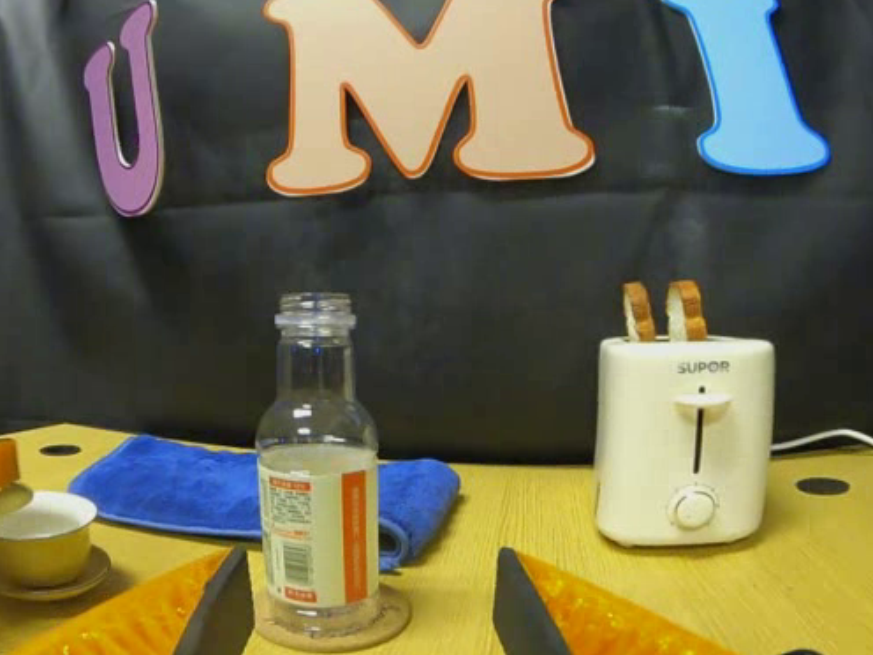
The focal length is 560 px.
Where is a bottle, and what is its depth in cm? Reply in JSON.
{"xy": [317, 471], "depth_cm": 25.5}
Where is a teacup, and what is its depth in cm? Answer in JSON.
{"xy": [36, 537], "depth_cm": 24.0}
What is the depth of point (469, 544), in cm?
38.9
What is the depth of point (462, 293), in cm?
58.0
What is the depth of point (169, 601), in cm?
10.7
